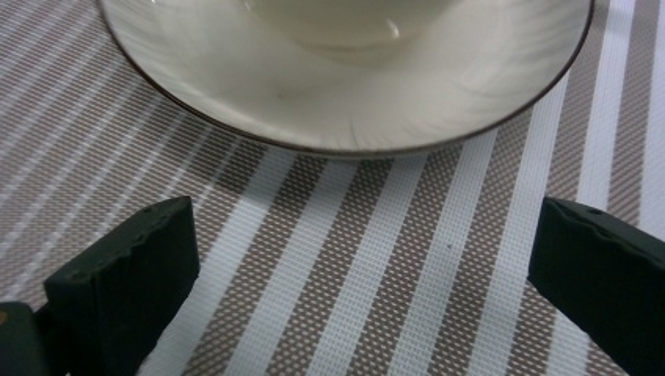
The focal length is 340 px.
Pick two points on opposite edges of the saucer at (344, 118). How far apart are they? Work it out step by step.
Real span ~ 12.7 cm
Opposite edges: (146, 78), (560, 78)
Span in pixels = 560 - 146 = 414 px
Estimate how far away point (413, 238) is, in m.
0.119
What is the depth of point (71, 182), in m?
0.122
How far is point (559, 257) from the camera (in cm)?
7.8
